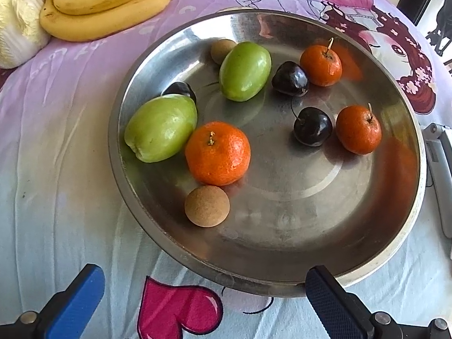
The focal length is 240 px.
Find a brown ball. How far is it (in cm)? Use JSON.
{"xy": [207, 205], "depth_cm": 14.4}
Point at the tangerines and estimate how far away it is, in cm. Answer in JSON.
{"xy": [217, 152], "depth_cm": 13.8}
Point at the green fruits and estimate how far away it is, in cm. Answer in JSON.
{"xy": [161, 127], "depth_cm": 14.0}
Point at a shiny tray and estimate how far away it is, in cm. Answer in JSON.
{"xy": [277, 272], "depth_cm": 12.9}
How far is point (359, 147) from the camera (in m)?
0.147
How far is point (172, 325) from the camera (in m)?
0.136
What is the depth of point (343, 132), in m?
0.152
